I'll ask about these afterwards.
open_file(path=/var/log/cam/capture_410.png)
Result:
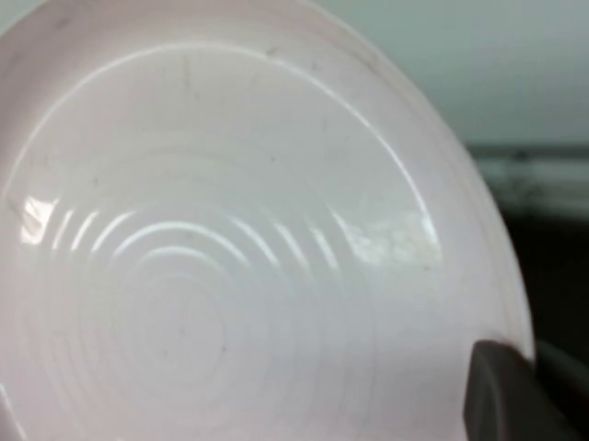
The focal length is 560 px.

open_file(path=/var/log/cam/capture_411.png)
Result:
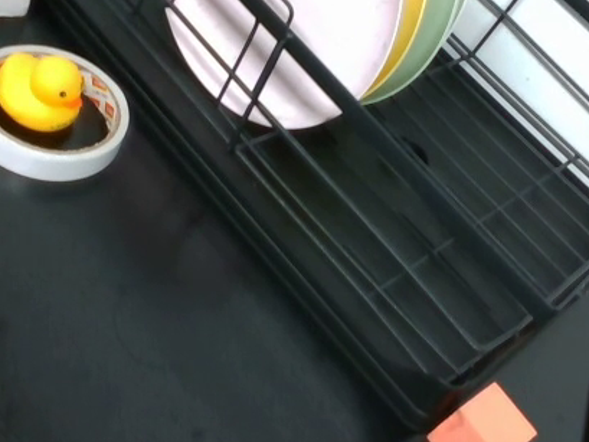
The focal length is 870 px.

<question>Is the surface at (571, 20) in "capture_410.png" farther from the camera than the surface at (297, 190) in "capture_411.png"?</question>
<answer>No.</answer>
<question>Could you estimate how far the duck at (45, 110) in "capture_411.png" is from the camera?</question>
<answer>Around 505 millimetres.</answer>
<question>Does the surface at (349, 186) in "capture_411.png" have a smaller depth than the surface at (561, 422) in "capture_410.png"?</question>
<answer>No.</answer>
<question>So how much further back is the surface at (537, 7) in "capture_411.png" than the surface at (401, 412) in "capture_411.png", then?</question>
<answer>Around 193 millimetres.</answer>
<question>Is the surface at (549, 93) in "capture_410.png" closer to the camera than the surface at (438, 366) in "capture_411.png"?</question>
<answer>Yes.</answer>
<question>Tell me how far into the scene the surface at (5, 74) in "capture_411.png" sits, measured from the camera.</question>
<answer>Around 505 millimetres.</answer>
